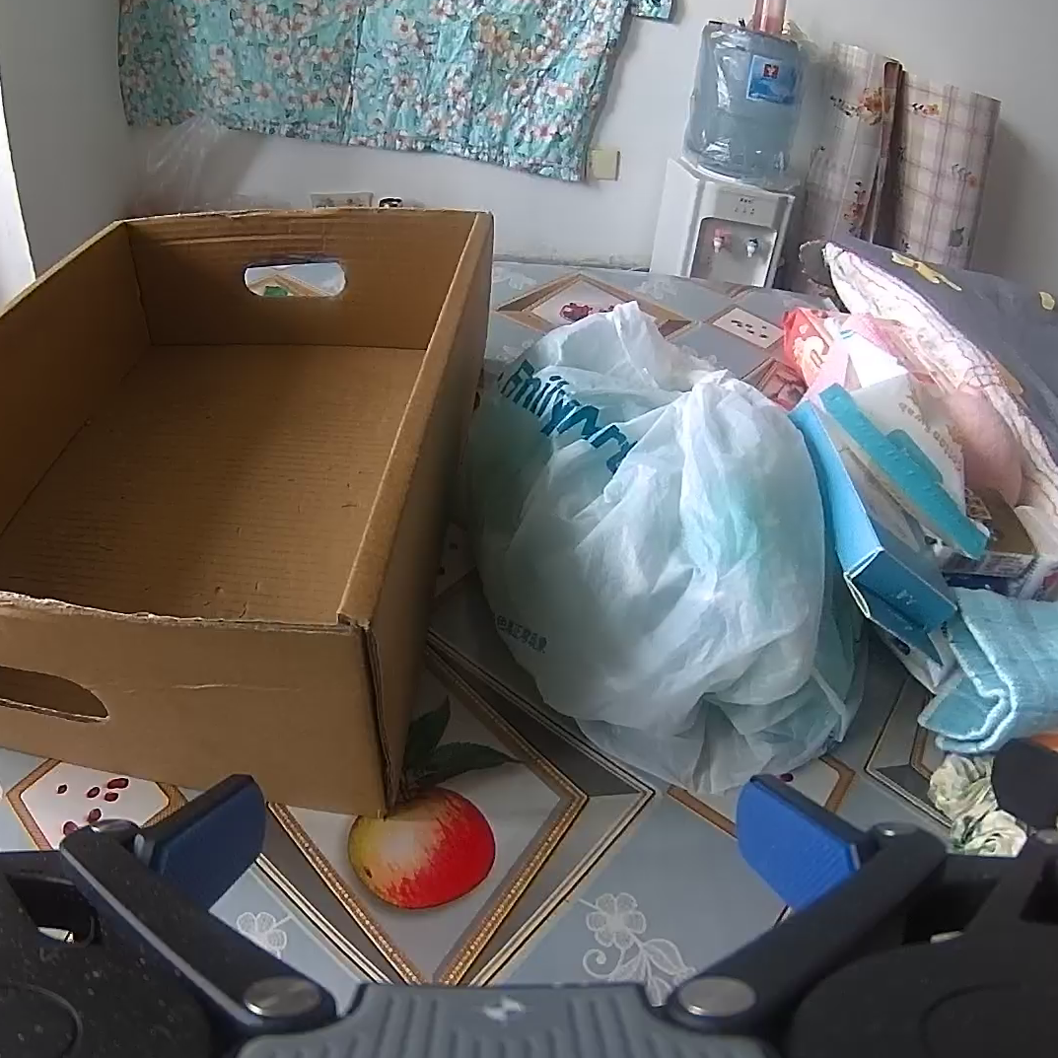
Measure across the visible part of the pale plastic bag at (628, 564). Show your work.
True size ≈ 14.8 cm
Endpoints: (491, 609), (822, 501)
Size in the image = √((822 − 491)² + (609 − 501)²) = 348 px
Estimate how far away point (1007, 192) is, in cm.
157.1
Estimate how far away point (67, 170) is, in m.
1.27
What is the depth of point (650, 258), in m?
1.87
